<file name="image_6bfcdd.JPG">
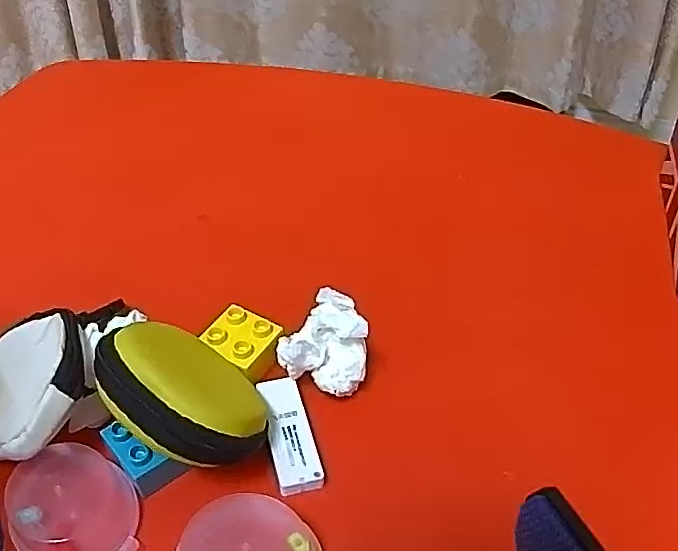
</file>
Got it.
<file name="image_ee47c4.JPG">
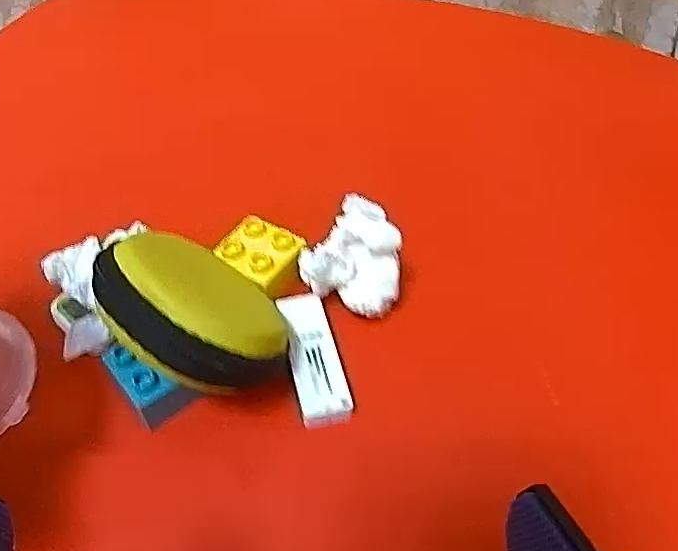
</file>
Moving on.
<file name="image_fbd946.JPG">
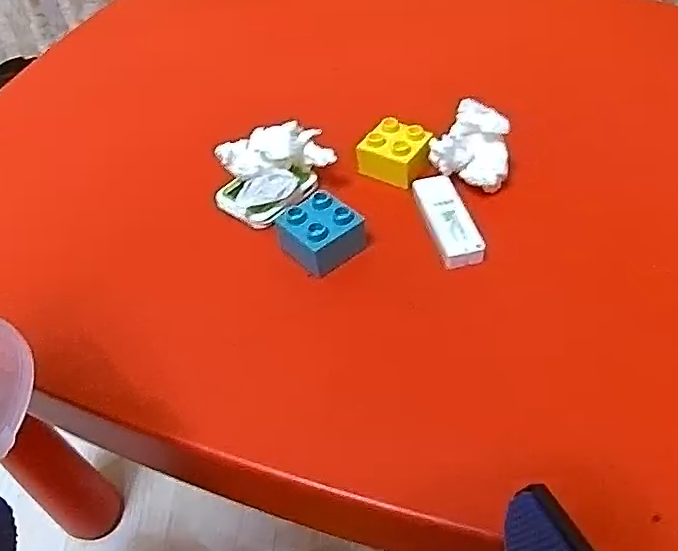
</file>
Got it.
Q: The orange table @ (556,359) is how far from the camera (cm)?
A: That's 25.0 cm.
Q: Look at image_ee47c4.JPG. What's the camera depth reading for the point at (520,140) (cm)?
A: Maybe 35.6 cm.
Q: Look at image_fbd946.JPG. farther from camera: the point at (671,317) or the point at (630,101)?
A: I think the point at (630,101).
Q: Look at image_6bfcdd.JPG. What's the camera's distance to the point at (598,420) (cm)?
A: 28.5 cm or so.
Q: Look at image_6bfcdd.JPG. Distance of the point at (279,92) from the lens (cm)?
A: Estimated at 52.8 cm.
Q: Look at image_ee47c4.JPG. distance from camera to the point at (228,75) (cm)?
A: It's roughly 40.8 cm from the lens.
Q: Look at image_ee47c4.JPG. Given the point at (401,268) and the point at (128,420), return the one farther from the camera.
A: The point at (401,268), by depth.
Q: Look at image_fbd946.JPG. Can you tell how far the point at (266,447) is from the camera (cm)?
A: About 23.3 cm.
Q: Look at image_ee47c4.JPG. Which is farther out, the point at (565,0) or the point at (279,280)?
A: Farther: the point at (565,0)
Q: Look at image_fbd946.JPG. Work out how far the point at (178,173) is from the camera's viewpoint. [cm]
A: That's 35.9 cm.
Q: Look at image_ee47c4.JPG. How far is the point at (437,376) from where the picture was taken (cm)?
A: Around 24.5 cm.
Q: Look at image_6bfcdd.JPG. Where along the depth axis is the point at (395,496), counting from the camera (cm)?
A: About 25.3 cm from the camera.
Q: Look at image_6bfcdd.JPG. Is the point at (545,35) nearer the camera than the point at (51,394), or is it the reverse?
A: It looks like the point at (51,394) is nearer.
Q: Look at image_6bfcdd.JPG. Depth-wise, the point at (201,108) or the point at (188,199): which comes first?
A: The point at (188,199) is closer.
